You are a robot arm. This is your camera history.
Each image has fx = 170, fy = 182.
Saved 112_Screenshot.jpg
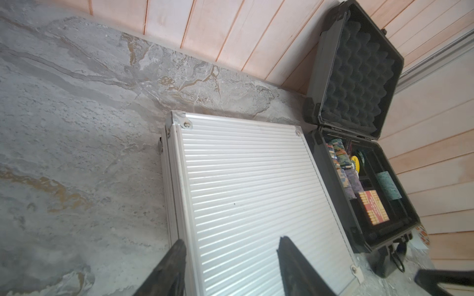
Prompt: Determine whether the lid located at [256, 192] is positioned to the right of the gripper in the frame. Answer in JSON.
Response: {"answer": true}

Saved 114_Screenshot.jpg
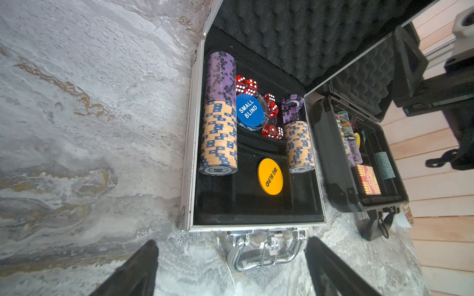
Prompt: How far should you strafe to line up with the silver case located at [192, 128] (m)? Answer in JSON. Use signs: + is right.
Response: {"right_m": -0.041}

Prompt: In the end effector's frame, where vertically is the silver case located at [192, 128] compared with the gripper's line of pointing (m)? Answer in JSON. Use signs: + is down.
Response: {"down_m": -0.030}

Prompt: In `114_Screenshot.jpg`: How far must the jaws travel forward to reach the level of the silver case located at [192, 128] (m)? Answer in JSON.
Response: {"answer_m": 0.100}

